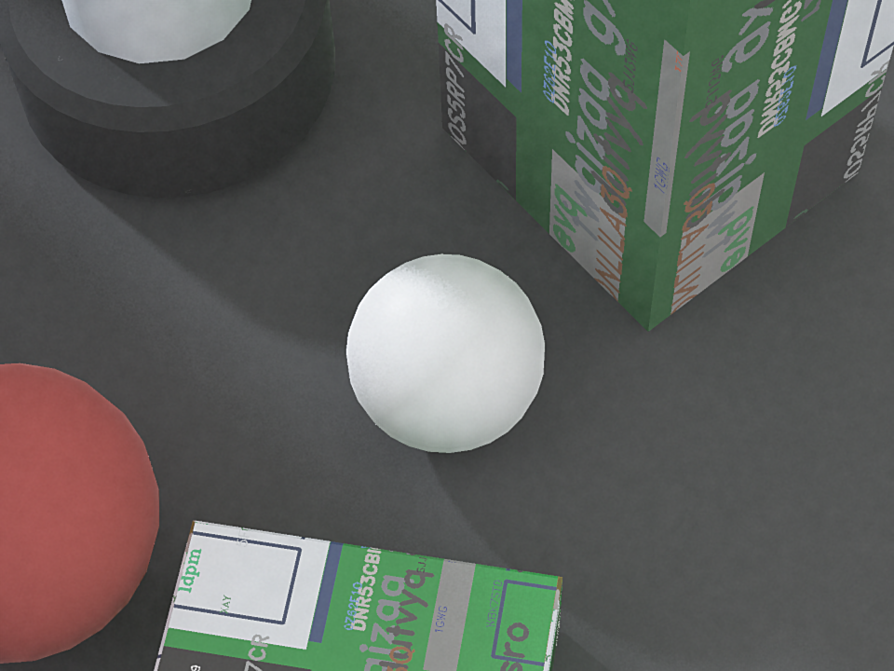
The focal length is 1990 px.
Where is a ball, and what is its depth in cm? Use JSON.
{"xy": [445, 353], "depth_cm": 40.9}
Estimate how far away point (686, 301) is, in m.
0.459
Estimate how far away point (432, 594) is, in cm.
39.6
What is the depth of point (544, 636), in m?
0.391
